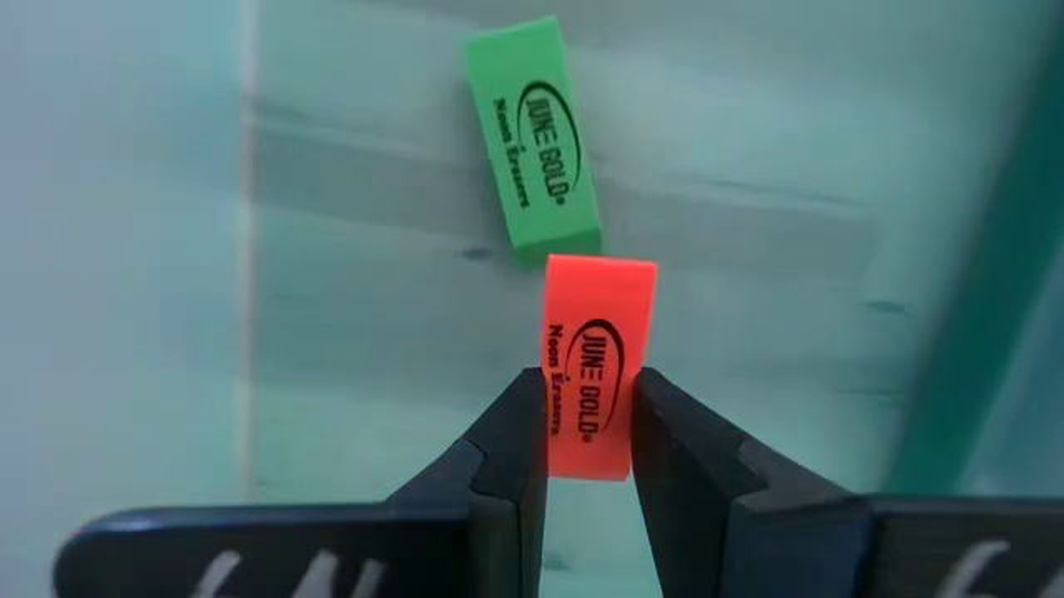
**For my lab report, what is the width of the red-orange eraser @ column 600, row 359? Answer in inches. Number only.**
0.7

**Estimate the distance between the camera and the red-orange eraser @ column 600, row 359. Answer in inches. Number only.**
3.8

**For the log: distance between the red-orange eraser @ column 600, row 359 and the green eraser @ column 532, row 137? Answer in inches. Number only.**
1.9

